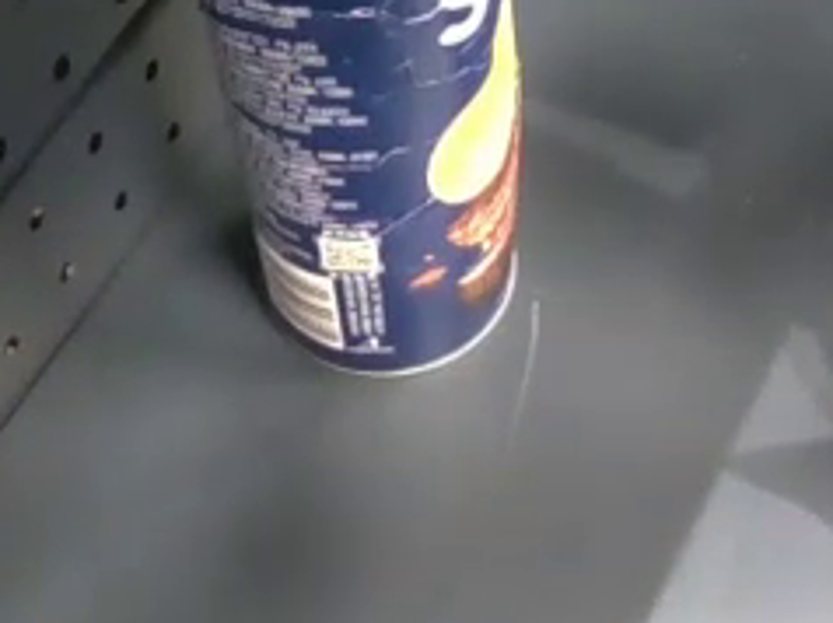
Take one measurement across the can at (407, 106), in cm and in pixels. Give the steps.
True size ≈ 5.6 cm
Edges: (232, 106), (519, 106)
Size in the image = 519 − 232 = 287 px
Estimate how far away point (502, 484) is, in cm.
27.3
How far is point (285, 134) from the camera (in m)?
0.212
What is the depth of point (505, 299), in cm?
28.6
